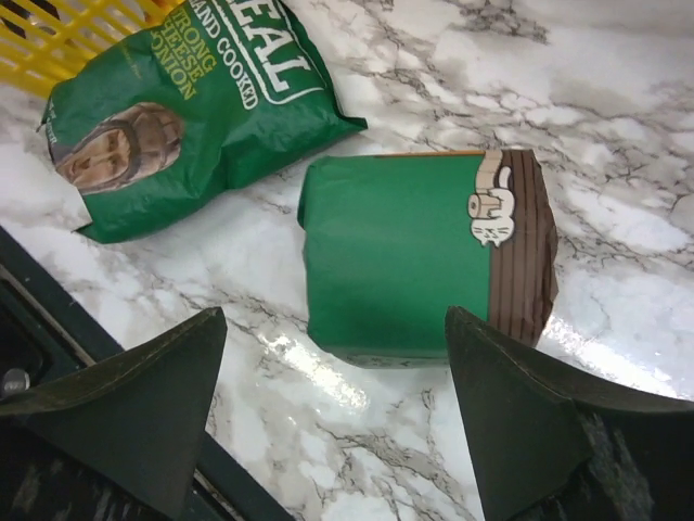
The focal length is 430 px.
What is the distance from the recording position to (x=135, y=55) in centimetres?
33.1

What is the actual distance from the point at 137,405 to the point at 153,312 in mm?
284

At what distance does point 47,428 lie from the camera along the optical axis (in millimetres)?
63

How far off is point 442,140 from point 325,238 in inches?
5.86

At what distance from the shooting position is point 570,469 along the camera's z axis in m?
0.065

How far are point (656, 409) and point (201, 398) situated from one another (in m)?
0.112

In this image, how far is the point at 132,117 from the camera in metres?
0.325

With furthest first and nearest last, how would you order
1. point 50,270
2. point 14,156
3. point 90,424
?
point 14,156, point 50,270, point 90,424

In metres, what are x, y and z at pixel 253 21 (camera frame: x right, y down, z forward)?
(-0.071, -0.178, 0.312)

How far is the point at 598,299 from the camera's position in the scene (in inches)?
10.46

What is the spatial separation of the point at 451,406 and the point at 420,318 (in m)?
0.110

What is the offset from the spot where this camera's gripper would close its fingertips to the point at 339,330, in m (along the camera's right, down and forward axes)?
(0.001, 0.014, 0.065)

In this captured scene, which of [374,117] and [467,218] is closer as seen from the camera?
[467,218]

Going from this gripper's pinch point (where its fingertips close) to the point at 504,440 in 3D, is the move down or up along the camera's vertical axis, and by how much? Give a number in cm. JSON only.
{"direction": "down", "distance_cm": 1.9}

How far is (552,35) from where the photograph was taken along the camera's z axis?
30.0 centimetres

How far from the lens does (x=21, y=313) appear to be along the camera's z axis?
1.244ft

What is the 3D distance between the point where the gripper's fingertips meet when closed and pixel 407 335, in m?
0.068

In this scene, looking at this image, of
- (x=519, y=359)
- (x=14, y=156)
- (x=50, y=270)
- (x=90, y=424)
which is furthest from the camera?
(x=14, y=156)

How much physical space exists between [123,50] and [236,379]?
272mm

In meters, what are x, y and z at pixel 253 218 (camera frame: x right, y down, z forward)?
(-0.077, -0.035, 0.338)

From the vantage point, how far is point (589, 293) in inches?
10.53

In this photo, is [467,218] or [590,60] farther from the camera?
[590,60]

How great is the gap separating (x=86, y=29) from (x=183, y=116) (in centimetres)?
12.4

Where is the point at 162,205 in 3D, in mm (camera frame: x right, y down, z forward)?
(-136, -41, 306)

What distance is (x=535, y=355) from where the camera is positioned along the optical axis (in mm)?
98

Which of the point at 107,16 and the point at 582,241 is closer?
the point at 582,241

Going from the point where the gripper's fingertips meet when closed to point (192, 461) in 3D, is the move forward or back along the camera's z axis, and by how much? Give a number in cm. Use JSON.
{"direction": "back", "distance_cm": 2.9}
